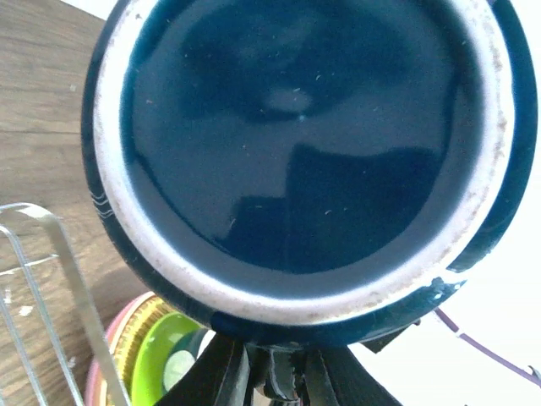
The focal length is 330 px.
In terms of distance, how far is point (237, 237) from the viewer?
7.3 cm

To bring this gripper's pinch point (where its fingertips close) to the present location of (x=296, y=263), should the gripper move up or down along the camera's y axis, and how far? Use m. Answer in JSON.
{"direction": "up", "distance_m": 0.023}

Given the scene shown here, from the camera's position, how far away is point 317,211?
7.2 centimetres

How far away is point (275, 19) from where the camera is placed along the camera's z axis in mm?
77

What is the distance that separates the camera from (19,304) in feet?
0.909

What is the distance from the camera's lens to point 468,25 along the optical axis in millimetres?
67

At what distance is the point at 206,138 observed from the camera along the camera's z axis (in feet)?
0.255

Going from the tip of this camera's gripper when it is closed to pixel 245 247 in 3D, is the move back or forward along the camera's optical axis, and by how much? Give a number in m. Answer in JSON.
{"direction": "back", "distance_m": 0.023}

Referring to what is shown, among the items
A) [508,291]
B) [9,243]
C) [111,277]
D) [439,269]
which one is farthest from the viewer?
[508,291]

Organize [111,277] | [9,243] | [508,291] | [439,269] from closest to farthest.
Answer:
[439,269] → [9,243] → [111,277] → [508,291]

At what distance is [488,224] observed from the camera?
0.208ft

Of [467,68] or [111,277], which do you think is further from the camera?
[111,277]

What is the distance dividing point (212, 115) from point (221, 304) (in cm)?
4.3

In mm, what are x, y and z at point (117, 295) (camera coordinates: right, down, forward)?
(-177, 101, 372)

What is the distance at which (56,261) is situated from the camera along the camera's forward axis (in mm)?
316

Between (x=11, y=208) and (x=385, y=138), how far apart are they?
0.337m

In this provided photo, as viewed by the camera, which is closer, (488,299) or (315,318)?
(315,318)

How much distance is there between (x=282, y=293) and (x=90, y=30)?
51.2 centimetres

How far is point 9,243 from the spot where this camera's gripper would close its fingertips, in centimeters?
29.6

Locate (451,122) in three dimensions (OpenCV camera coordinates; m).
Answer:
(0.038, -0.018, 0.070)

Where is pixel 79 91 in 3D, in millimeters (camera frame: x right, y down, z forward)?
(-234, -137, 393)

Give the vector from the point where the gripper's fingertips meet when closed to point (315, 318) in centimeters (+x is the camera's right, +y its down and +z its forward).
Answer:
(0.7, -1.3, -3.1)

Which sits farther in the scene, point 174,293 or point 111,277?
point 111,277

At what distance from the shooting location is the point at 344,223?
0.232 ft

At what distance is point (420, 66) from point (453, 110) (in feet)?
0.040

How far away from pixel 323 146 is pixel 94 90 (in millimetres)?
53

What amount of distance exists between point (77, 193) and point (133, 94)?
1.099ft
